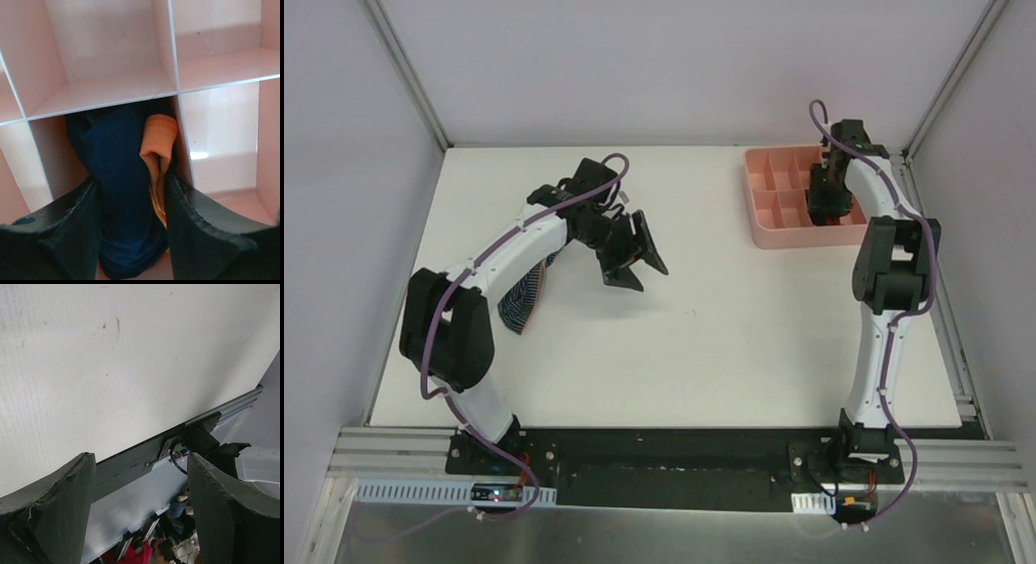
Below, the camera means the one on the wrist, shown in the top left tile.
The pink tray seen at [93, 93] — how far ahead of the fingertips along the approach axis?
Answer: 0.9 cm
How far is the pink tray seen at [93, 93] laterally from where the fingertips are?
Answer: Left by 1.8 cm
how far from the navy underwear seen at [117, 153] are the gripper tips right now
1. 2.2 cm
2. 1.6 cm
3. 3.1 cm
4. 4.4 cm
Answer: 4.
